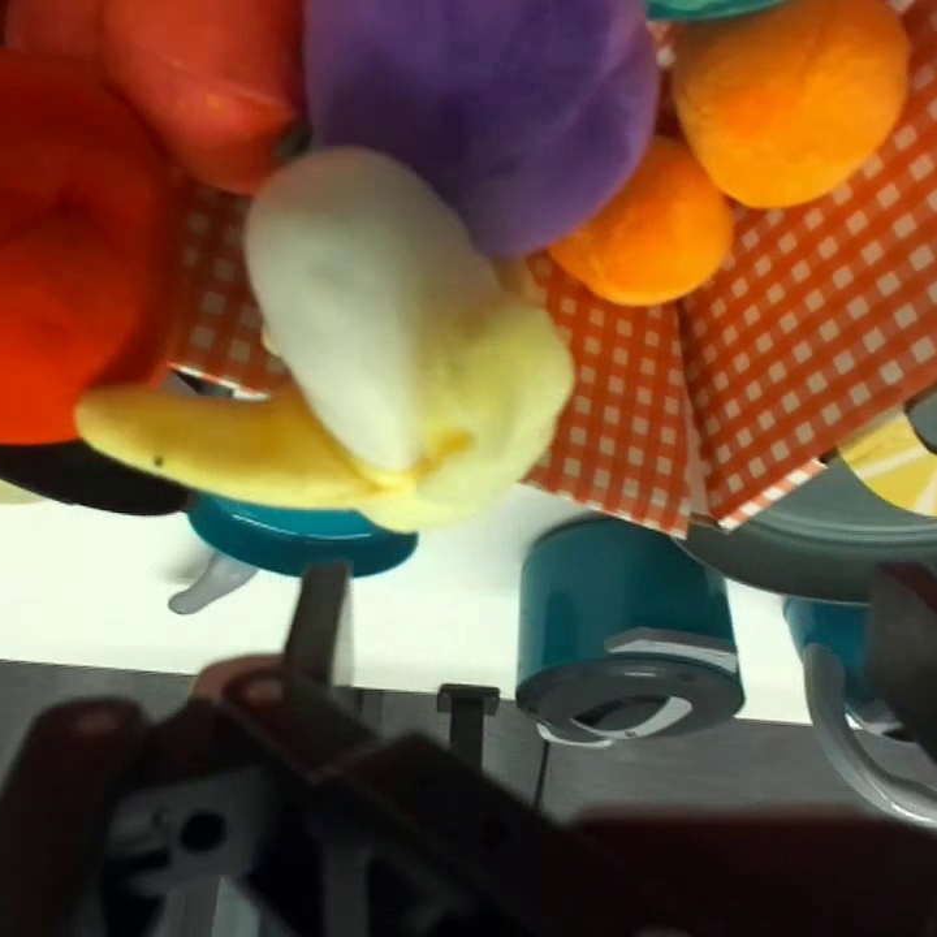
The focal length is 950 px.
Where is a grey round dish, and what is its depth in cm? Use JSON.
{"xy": [807, 551], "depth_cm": 48.8}
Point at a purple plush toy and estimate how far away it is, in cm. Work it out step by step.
Location: (495, 89)
Opposite edges: (312, 128), (651, 128)
Apparent span = 651 - 312 = 339 px
Actual span: about 6.6 cm
Depth = focal length * actual span / apparent span = 950 * 6.6 / 339 = 18.5 cm
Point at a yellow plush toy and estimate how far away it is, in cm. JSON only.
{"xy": [407, 427], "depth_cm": 17.7}
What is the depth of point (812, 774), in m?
1.17
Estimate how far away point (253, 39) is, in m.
0.19
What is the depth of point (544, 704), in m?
0.50
